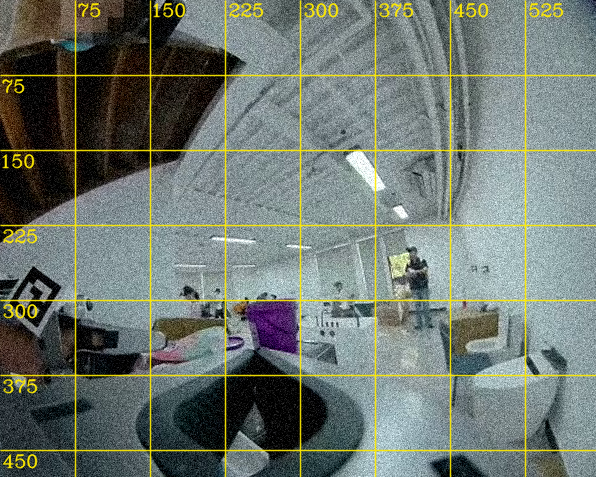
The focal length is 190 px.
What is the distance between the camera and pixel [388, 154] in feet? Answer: 8.3 feet.
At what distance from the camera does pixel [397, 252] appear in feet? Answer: 14.7 feet.
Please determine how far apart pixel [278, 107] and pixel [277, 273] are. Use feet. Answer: 14.1 feet.
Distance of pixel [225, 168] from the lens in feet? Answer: 7.1 feet.
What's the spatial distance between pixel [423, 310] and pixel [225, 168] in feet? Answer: 14.5 feet.
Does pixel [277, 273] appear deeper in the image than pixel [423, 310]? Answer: Yes.
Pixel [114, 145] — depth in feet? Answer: 3.1 feet.
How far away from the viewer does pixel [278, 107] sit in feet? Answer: 5.2 feet.
